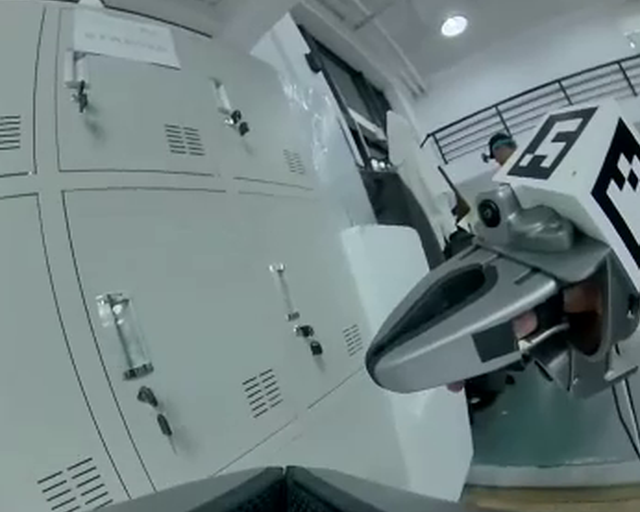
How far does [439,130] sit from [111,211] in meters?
6.786

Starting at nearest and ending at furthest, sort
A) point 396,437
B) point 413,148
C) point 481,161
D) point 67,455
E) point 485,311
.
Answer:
point 485,311, point 67,455, point 396,437, point 413,148, point 481,161

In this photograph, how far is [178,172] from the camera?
0.429m

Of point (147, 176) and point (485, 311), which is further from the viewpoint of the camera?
point (147, 176)

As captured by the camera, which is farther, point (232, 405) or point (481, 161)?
point (481, 161)

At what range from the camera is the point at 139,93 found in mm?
423

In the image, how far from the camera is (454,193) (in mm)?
1401

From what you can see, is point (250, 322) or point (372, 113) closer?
point (250, 322)

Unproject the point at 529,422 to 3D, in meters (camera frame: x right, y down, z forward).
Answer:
(1.093, 0.753, 1.092)

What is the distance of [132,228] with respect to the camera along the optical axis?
0.337 metres

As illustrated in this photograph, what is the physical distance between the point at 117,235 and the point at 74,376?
185mm

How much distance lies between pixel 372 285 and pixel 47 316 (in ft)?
2.215

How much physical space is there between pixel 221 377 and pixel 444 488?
94.7 cm

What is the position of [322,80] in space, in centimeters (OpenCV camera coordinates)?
(5.3, -155.4, 241.8)

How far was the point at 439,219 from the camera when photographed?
141.3cm

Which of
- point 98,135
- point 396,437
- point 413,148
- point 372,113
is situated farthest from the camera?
point 372,113

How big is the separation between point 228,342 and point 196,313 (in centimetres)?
6.6

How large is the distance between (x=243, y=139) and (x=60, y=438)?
60.6 centimetres

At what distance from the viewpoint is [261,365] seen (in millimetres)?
421

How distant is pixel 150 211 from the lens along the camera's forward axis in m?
0.368

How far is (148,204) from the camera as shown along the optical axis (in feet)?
1.211

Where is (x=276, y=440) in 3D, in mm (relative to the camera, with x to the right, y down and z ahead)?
(-66, 300, 386)

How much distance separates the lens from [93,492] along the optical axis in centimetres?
17.2
